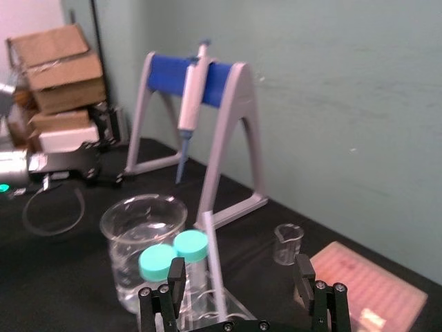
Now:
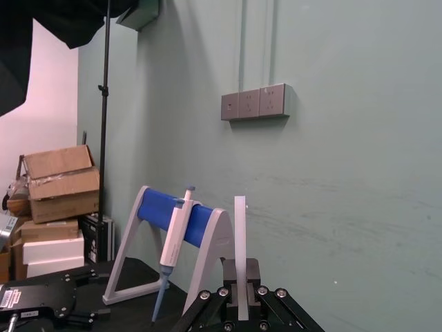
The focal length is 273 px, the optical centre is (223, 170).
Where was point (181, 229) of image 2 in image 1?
[198, 88]
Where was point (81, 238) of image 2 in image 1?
[93, 128]
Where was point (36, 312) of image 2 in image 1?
[66, 173]
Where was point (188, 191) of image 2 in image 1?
[203, 46]
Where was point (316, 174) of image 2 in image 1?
[345, 32]
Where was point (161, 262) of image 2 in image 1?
[180, 126]
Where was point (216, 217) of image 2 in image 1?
[236, 72]
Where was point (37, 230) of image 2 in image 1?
[49, 121]
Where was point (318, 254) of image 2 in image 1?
[338, 123]
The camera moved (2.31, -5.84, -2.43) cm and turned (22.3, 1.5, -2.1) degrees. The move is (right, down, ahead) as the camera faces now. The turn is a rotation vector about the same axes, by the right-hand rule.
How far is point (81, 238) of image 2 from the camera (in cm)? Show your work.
Match in image 1: (93, 128)
Lens distortion: small
With the camera's turn undone = (93, 128) rotated by (-22.3, -1.5, 2.1) degrees = (82, 231)
Disparity in y = 231 - 238 = -7 px, too small to triangulate
Estimated depth ~ 164.2 cm
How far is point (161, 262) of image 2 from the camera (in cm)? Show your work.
Match in image 1: (180, 126)
Lens distortion: small
With the camera's turn undone = (180, 126) rotated by (-22.3, -1.5, 2.1) degrees = (172, 232)
Disparity in y = 232 - 262 = -30 px
Pixels from centre = 232 - 170 = 62 px
Depth = (focal length * move down - pixels from centre * move ahead) / disparity = (273 * (-5.84) - 62 * (-2.43)) / (-30) = (-1594.32 - (-150.66)) / (-30) = -1443.66 / (-30) = 48.1 cm
